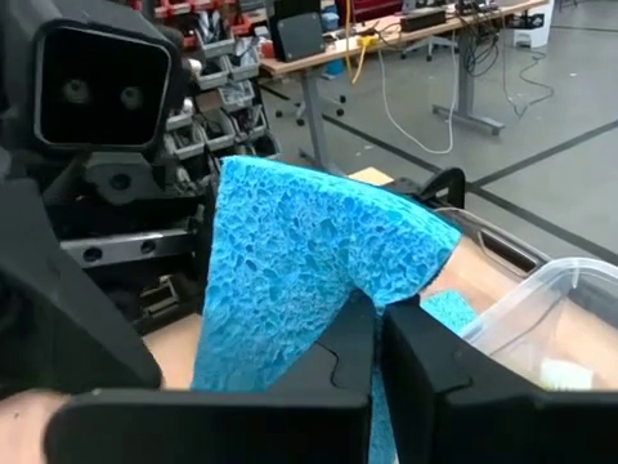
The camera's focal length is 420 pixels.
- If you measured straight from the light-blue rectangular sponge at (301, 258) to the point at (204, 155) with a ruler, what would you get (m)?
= 2.03
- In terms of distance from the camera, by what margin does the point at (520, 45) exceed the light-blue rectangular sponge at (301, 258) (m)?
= 4.01
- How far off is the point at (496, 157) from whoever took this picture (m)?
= 2.48
